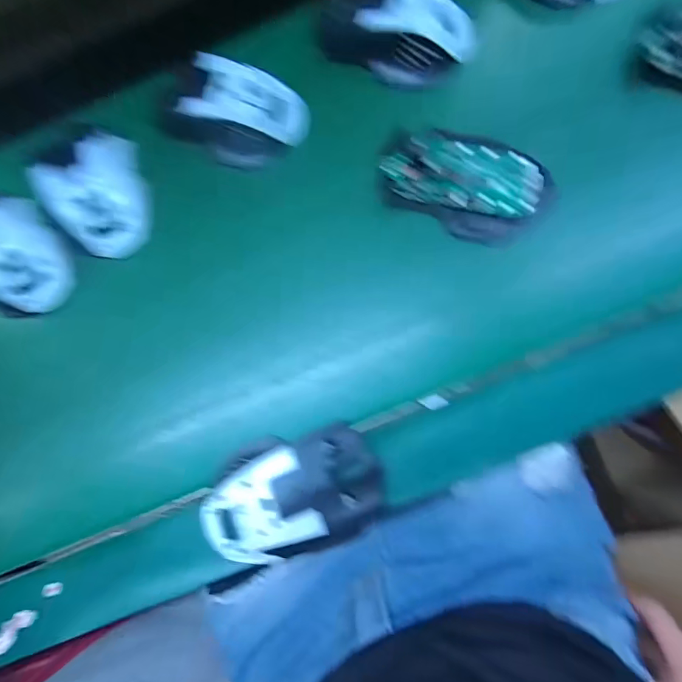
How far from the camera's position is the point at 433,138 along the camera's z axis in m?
0.295

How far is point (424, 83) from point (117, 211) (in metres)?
0.253

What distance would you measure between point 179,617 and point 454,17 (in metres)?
0.740

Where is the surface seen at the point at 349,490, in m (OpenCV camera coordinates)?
(0.005, 0.092, 0.256)

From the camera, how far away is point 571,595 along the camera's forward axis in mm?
348

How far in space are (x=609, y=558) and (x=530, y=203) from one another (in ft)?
1.085

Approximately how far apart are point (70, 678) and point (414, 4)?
0.780 metres

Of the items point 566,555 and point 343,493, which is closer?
point 343,493

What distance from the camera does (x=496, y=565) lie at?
352 millimetres

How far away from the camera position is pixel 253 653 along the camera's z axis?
0.395 meters

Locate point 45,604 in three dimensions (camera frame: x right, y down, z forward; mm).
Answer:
(-201, 179, 283)

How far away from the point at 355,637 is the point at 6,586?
258 mm

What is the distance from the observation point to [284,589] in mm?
399

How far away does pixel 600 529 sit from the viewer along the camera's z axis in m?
0.396

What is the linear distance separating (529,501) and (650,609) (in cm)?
13.8

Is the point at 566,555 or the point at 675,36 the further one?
the point at 566,555

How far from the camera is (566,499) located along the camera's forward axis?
1.210 feet

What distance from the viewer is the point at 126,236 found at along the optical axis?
0.314 metres

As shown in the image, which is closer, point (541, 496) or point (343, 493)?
point (343, 493)

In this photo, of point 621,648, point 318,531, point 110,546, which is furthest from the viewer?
point 621,648

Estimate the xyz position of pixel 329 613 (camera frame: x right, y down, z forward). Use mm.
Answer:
(-10, 237, 364)

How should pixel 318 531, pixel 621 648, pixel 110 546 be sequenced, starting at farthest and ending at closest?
pixel 621 648, pixel 110 546, pixel 318 531

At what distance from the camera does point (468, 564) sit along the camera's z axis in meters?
0.352
